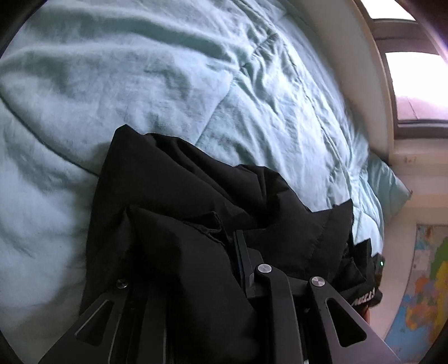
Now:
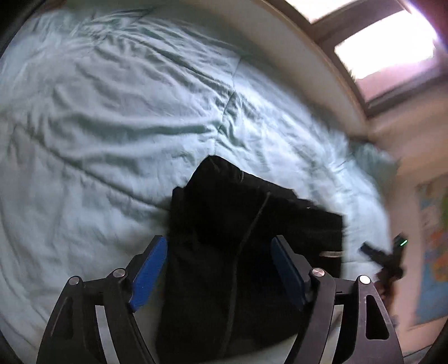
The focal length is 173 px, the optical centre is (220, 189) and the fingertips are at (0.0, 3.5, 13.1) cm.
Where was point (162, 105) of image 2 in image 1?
[162, 1]
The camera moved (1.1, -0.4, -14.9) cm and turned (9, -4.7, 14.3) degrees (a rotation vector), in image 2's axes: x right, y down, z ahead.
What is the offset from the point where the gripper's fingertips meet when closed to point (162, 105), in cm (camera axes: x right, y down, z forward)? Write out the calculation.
In image 1: (162, 1)
Lens distortion: too large to triangulate
Estimated depth ~ 26.5 cm
Right of the camera ~ -10.1 cm
Down from the camera ~ -14.6 cm
Offset = (right, down, depth) - fingertips = (-10.1, -14.6, 26.5) - (0.0, 3.5, 13.1) = (-10.1, -18.1, 13.4) cm
Is that point where the fingertips would close? no
